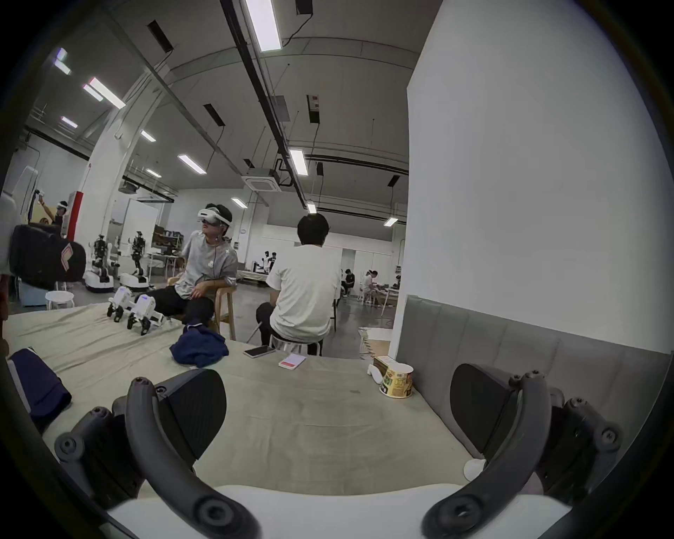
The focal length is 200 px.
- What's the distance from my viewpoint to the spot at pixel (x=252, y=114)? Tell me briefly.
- Relative to the camera, the spot at pixel (x=252, y=114) sits at a depth of 4.487 metres.
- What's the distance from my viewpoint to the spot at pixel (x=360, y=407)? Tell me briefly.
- Relative to the camera, the spot at pixel (x=360, y=407) sits at a depth of 0.568 metres.
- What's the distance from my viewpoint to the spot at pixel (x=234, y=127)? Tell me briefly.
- Relative to the camera, the spot at pixel (x=234, y=127) sits at a depth of 5.022 metres.
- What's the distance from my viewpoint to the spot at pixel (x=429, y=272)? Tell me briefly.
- Relative to the camera, the spot at pixel (x=429, y=272) sits at a depth of 1.028 metres.
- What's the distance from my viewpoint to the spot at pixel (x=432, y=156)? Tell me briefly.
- Relative to the camera, the spot at pixel (x=432, y=156) sits at a depth of 1.060 metres.
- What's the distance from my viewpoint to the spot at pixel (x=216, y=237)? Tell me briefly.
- Relative to the camera, the spot at pixel (x=216, y=237) sits at a depth of 1.289 metres.
